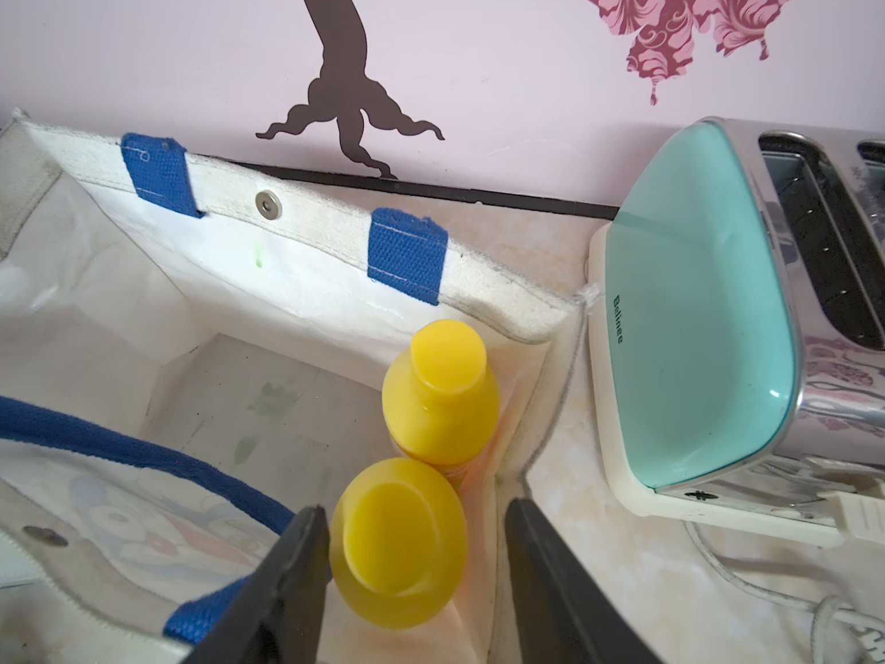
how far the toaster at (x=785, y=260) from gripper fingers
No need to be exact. About 0.25 meters
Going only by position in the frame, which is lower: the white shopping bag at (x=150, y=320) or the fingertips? The fingertips
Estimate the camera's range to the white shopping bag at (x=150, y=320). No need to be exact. About 0.31 meters
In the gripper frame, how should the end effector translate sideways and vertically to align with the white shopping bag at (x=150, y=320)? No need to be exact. 0.22 meters to the left, 0.06 meters down
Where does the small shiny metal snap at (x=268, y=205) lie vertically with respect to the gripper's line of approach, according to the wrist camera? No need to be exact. 0.04 meters up
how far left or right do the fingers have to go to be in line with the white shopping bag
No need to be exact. 0.22 meters to the left
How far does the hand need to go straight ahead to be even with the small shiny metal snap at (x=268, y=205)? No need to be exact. About 0.14 meters
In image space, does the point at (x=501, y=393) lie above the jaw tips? Yes
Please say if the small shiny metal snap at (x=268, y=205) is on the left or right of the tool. Left
